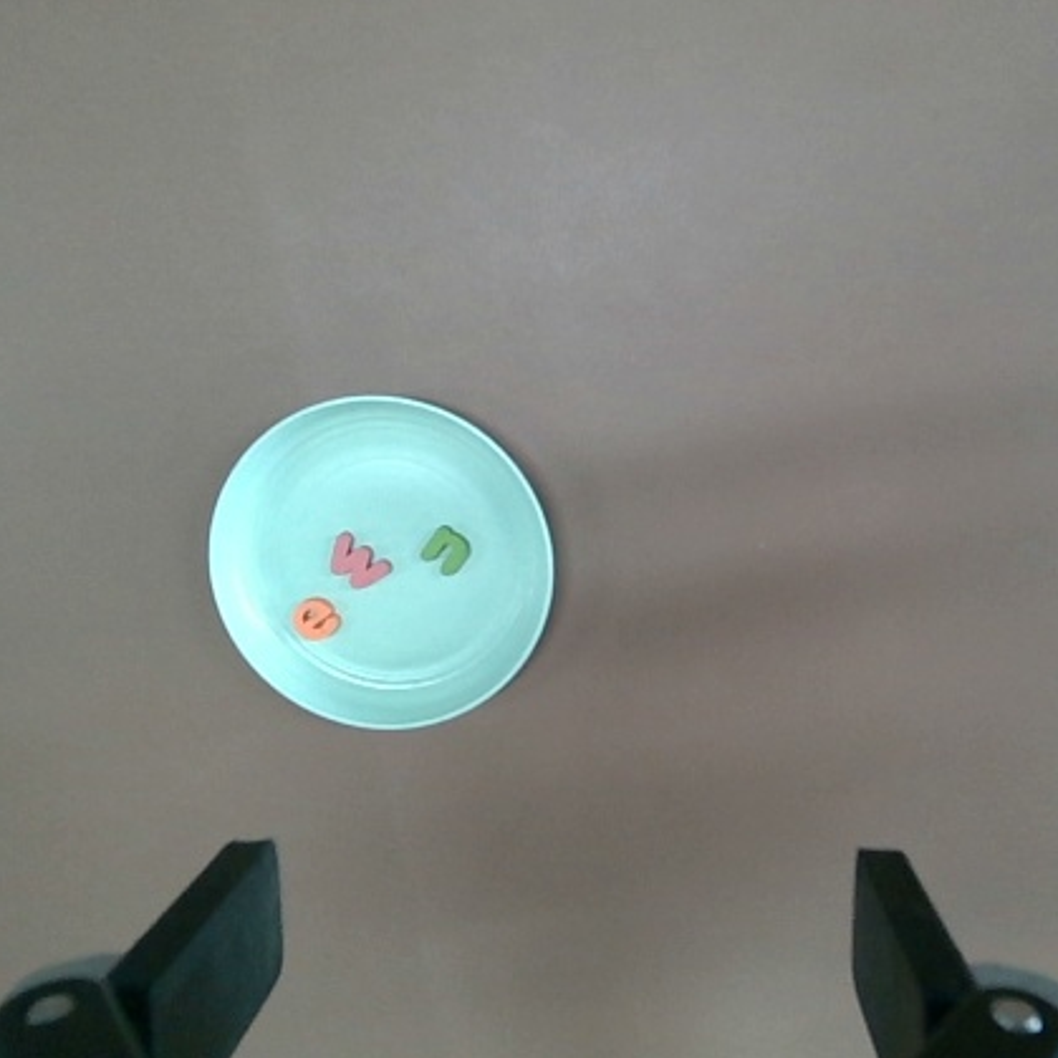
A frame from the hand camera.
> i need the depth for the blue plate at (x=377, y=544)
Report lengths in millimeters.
582 millimeters
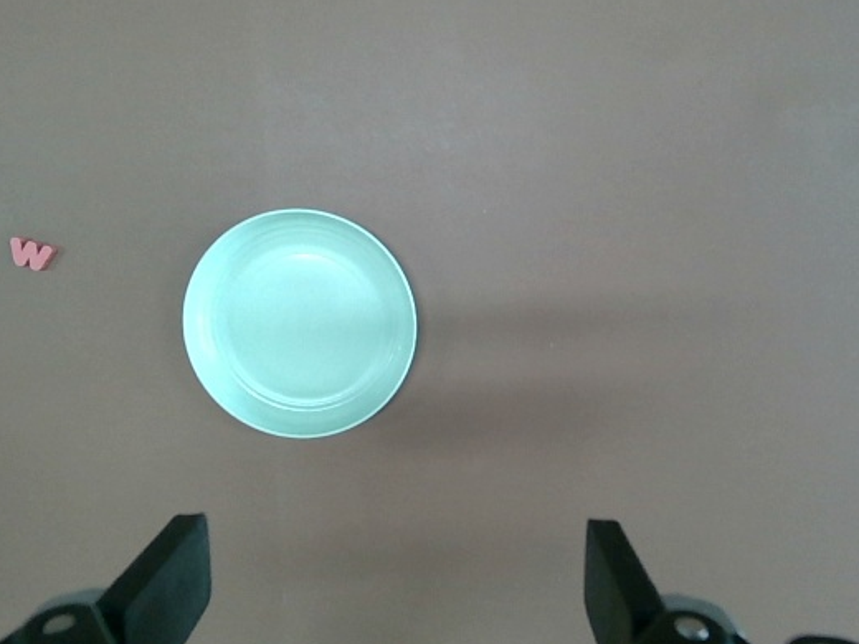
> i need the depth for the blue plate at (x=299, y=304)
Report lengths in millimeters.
562 millimeters
